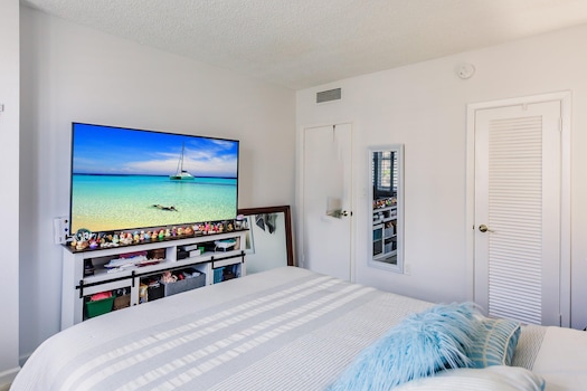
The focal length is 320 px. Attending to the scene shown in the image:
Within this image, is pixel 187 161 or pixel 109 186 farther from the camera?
pixel 187 161

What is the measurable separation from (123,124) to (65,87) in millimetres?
458

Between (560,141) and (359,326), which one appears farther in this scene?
(560,141)

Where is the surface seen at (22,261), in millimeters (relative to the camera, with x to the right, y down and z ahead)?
(-1889, 461, 2294)

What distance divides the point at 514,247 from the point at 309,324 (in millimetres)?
2086

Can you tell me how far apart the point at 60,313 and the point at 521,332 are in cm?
295

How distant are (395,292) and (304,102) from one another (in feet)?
8.31

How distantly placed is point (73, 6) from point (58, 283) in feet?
6.51

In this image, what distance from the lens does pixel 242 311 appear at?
1.69 metres

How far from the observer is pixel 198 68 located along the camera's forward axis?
3163mm

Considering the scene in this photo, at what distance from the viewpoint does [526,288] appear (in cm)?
259

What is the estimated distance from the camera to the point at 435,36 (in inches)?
99.1

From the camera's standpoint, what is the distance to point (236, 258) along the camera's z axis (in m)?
3.12

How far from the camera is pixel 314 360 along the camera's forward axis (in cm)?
126

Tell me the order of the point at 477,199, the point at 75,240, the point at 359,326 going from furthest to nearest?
the point at 477,199
the point at 75,240
the point at 359,326

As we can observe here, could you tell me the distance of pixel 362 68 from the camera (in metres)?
3.31

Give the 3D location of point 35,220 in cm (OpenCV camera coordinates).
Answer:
(-184, 18, 233)

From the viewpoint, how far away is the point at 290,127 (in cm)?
414

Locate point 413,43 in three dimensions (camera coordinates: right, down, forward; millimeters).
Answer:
(1026, -1307, 2653)

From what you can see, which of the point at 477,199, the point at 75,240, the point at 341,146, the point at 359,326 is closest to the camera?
the point at 359,326

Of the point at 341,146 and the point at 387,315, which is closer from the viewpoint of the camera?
the point at 387,315

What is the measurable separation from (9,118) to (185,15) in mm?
1330

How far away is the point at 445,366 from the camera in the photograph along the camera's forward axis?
931 millimetres
